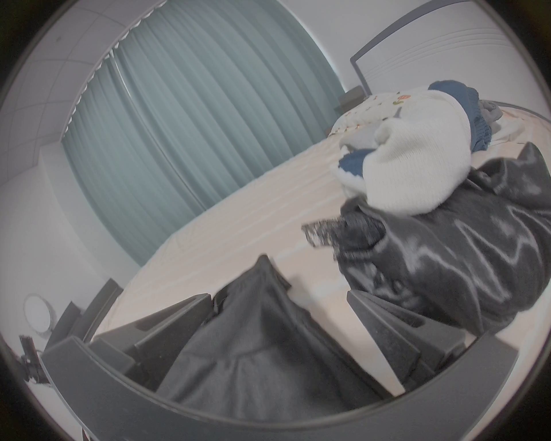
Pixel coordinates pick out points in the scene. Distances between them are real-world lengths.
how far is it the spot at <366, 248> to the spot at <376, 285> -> 26 mm
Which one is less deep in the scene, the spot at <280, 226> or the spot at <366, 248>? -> the spot at <366, 248>
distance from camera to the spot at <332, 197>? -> 252 mm
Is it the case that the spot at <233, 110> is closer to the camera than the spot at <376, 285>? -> no
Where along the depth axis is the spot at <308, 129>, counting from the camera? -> 1167 mm
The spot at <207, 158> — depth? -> 1213 mm
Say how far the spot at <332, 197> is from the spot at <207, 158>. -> 1300 mm
